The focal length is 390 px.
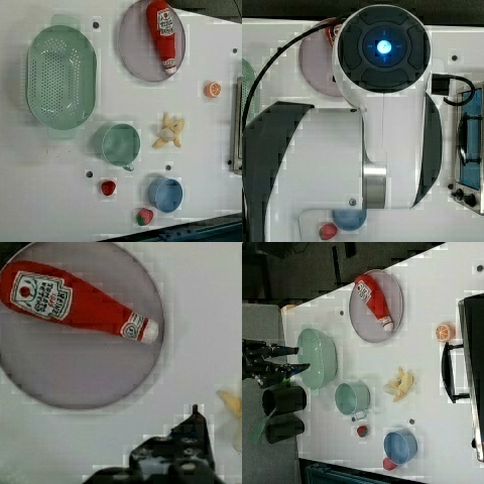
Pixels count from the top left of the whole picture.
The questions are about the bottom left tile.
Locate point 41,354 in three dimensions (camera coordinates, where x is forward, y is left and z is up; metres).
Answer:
(0.573, 0.110, 0.013)

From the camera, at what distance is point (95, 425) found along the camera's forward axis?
22.33 inches

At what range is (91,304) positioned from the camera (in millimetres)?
517

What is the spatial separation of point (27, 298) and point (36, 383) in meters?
0.120

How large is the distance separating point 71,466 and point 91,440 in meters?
0.046

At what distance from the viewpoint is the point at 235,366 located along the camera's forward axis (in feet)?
1.769

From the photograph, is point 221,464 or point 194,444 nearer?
point 194,444

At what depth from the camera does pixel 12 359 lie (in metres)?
0.576

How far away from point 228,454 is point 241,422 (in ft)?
0.160

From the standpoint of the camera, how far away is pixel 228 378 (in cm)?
54.0

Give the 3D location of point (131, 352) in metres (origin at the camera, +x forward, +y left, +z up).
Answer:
(0.560, -0.014, 0.014)

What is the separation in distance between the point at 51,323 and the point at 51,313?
0.046 metres

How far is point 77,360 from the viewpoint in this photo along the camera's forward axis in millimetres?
567

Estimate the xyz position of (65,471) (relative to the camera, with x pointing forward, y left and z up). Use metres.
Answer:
(0.572, 0.077, -0.153)

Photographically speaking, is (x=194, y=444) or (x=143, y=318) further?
(x=143, y=318)

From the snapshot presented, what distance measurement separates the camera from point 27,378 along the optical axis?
0.573 metres

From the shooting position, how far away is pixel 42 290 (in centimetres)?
52.0

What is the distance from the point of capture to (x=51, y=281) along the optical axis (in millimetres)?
520

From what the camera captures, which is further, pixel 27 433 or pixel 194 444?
pixel 27 433

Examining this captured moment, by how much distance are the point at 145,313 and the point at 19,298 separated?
163mm

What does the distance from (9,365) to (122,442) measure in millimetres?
190
